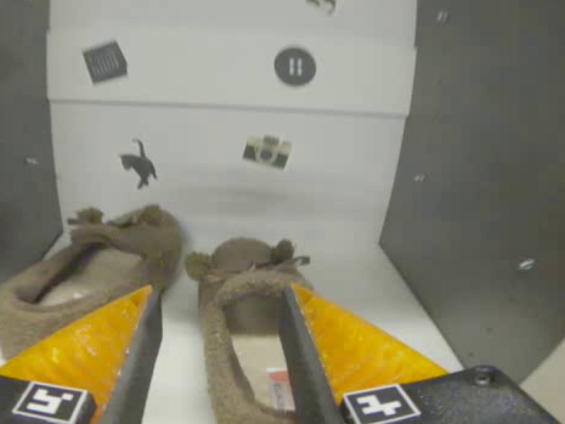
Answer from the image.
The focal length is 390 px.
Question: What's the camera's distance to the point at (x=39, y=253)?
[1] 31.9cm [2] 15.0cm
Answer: 1

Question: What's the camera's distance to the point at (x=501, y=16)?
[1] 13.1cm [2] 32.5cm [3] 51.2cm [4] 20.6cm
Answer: 4

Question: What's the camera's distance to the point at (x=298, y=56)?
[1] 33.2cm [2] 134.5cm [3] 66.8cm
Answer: 1

